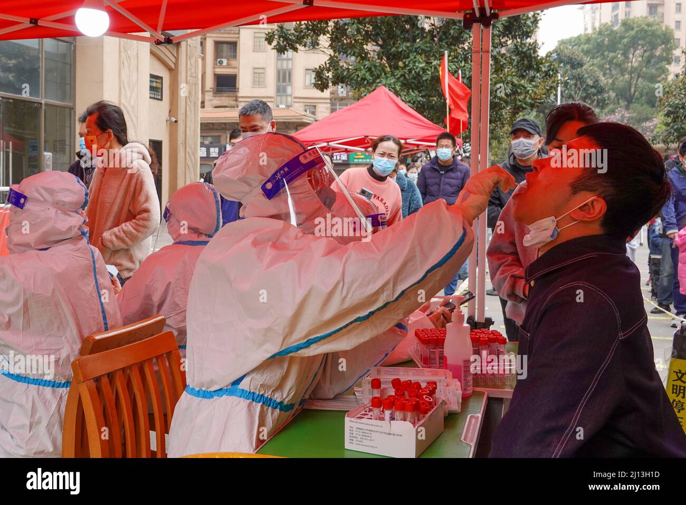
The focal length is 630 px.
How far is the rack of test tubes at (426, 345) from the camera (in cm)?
224.4
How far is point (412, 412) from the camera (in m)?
1.503
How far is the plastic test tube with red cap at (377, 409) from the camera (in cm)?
152.5
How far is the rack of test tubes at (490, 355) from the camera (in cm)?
219.9
